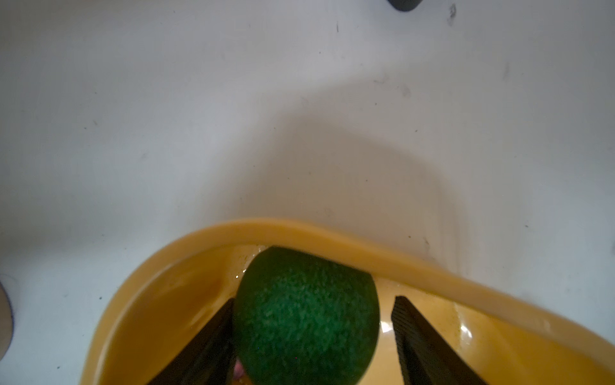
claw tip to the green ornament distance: 2.2 centimeters
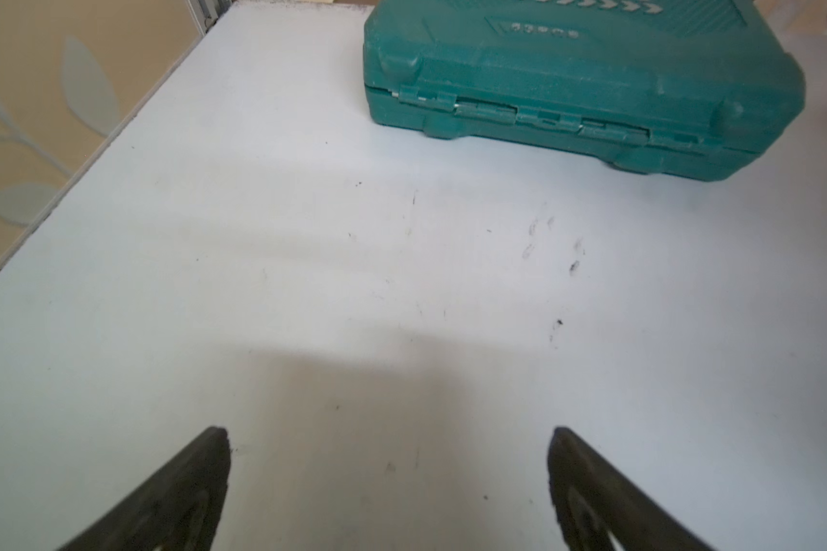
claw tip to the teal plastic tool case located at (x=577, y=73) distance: 19.4 centimeters
